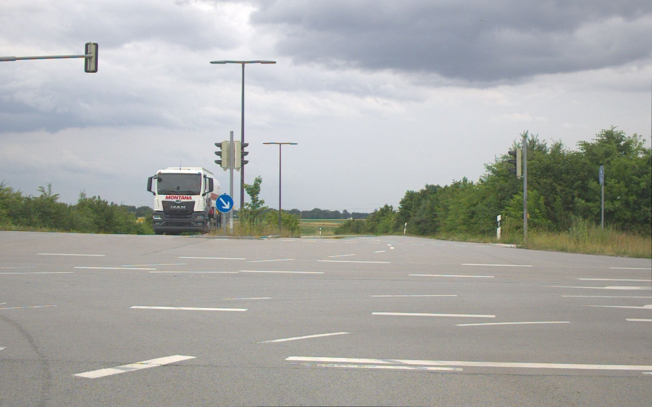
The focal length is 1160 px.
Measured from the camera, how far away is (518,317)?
14.0 metres

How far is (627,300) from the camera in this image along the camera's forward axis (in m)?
16.5

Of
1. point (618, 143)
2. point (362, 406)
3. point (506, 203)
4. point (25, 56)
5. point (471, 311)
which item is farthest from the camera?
point (506, 203)

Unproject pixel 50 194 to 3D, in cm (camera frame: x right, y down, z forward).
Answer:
(-1469, -24, 6241)

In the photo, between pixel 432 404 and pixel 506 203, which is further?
pixel 506 203

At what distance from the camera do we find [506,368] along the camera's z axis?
1003 cm

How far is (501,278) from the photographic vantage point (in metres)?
20.1

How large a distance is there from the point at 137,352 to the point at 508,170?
146ft

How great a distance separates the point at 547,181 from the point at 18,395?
129 feet

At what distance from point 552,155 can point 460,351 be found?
36999 millimetres

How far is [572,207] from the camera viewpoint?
144 feet

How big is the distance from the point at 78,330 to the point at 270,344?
213 cm

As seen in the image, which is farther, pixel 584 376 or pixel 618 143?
pixel 618 143

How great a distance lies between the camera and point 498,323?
1335cm

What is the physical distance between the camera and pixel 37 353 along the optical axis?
407 inches

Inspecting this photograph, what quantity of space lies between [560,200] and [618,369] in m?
35.6

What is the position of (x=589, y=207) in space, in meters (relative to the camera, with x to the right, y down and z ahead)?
(9.94, 0.30, 43.51)

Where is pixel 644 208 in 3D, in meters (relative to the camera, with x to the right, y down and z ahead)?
(11.94, 0.32, 43.36)

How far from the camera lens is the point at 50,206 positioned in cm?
6128

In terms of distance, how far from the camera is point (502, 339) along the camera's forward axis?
11949mm

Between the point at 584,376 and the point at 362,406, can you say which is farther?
the point at 584,376

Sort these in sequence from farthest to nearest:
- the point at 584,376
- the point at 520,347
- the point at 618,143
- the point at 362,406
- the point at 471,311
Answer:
the point at 618,143 → the point at 471,311 → the point at 520,347 → the point at 584,376 → the point at 362,406

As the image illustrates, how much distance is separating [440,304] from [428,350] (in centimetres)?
441
